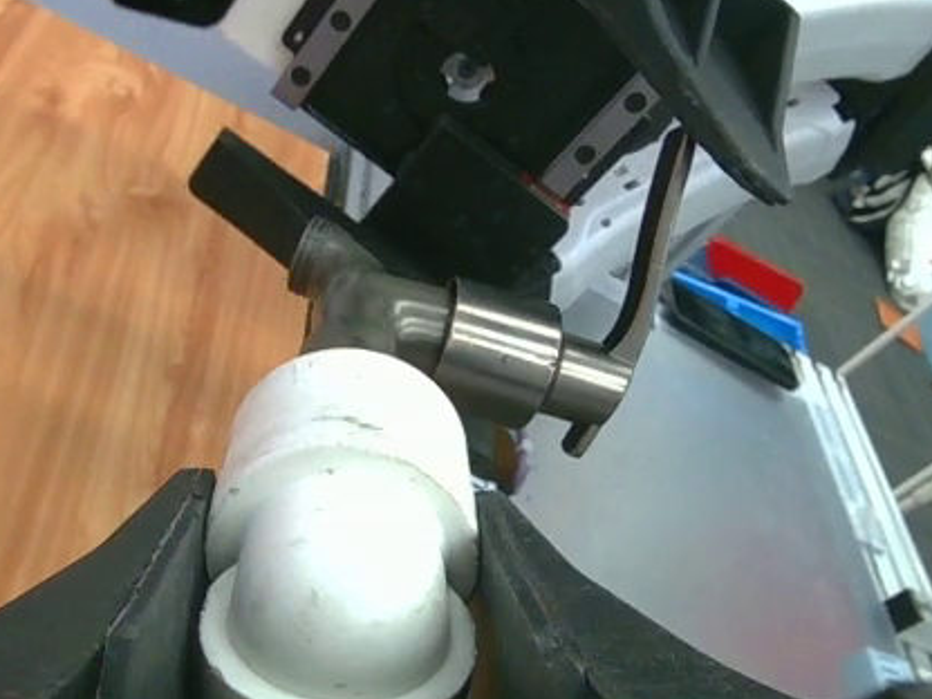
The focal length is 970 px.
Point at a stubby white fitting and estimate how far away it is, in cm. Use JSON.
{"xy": [339, 545], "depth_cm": 10.7}
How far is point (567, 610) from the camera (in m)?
0.093
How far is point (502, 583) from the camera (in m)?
0.103
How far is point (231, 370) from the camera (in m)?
0.566
